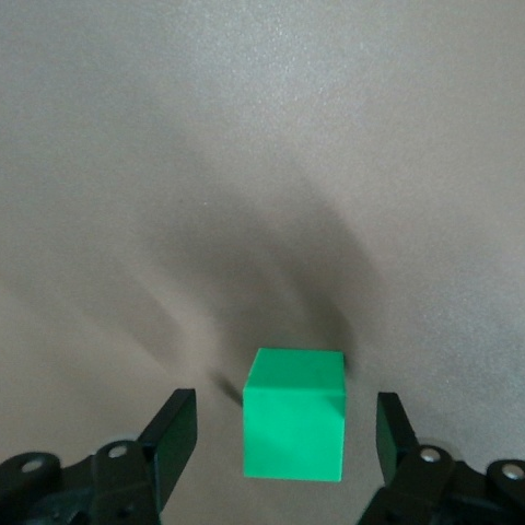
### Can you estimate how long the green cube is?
approx. 4.5 centimetres

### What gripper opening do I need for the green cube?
approx. 3.2 centimetres

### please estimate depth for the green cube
approx. 13.3 centimetres

